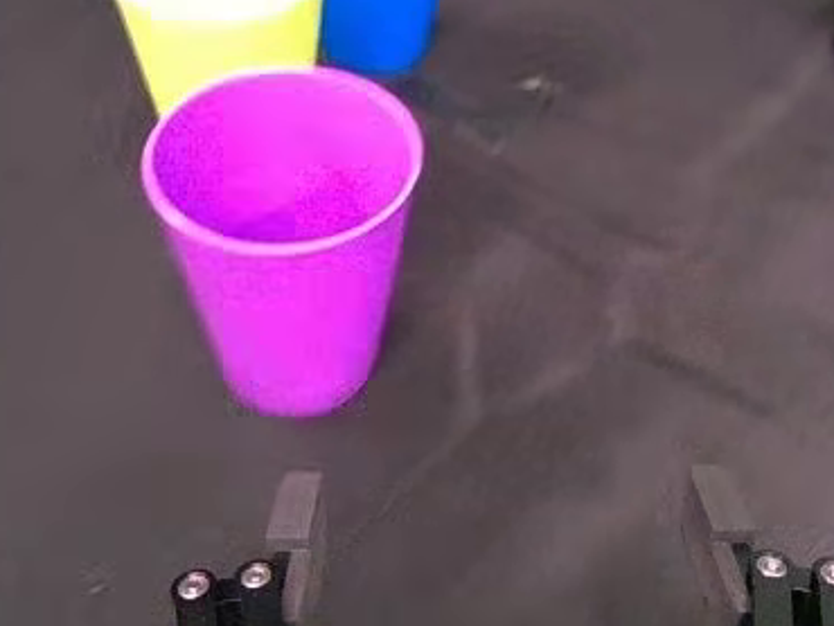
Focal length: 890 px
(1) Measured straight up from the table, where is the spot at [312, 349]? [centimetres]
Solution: 3.7 cm.
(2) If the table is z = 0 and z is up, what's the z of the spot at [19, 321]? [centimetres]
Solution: 0.0 cm.
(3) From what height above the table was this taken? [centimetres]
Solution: 22.5 cm.
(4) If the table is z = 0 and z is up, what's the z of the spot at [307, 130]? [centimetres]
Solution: 6.4 cm.
